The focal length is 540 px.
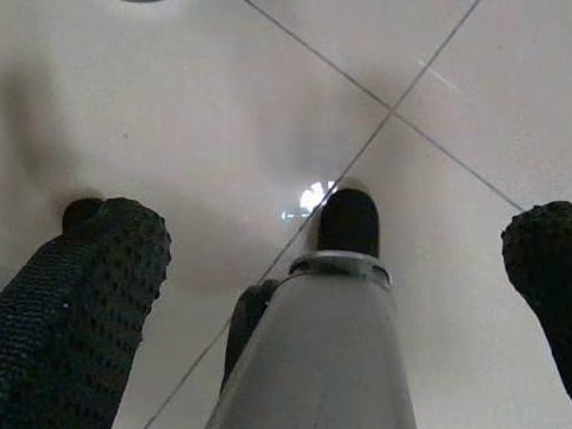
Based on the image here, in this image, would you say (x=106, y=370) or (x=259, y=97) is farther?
(x=259, y=97)

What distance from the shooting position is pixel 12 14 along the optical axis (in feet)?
2.11

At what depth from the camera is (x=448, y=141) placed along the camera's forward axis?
600 millimetres

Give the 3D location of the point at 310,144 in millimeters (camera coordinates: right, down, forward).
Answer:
(27, -80, 616)

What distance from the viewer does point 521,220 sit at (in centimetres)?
10.4

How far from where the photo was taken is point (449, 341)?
628 mm

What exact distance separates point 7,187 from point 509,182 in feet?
1.95

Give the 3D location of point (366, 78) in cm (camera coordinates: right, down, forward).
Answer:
(9.1, -15.4, 60.1)

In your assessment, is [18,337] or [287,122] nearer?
[18,337]

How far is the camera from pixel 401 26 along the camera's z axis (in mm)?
590

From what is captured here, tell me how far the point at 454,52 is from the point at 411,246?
223 millimetres

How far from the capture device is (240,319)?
0.920 feet

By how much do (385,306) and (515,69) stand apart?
43.8 centimetres

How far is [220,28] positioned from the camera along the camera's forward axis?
61.7 cm

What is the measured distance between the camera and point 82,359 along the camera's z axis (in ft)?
0.23

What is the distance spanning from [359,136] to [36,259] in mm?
551

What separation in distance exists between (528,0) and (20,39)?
0.59m

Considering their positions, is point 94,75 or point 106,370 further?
point 94,75

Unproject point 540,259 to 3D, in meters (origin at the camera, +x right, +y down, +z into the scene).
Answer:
(0.044, 0.008, 0.093)

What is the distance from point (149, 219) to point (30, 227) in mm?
633

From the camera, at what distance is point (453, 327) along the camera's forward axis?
0.62m
